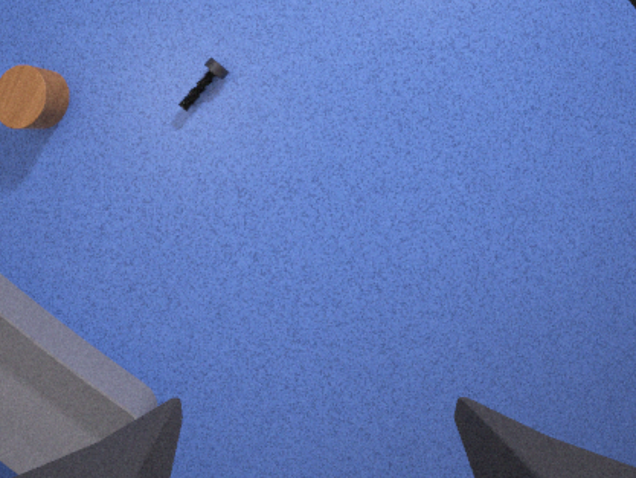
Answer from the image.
Depth-wise, of the cylinder at column 31, row 98 and the tray at column 16, row 373, the nearer is the cylinder.
The depth at the surface at column 391, row 297 is 0.319 metres.
The depth of the bolt at column 203, row 83 is 0.278 metres.
The surface at column 141, row 150 is at a depth of 0.294 metres.
From the viewpoint of this photo, the surface at column 73, row 142 is 0.291 metres away.
